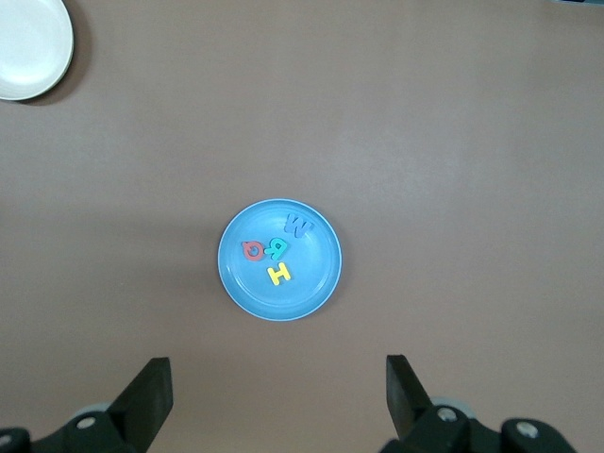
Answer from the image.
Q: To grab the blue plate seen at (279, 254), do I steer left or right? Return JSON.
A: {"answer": "left"}
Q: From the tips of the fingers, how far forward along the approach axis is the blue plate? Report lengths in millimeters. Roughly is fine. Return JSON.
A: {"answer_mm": 434}
